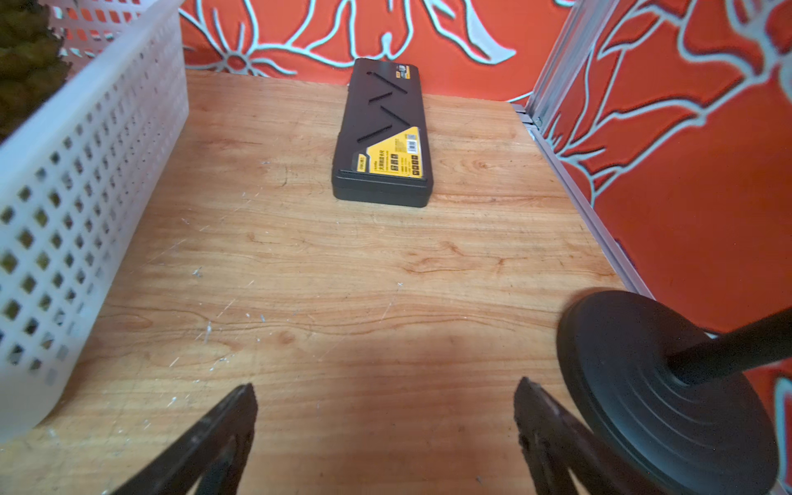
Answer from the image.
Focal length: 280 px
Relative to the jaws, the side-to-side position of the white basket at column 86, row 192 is fifteen centimetres to the left.
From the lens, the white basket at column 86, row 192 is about fourteen centimetres away.
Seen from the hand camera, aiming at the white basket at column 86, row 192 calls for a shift up.
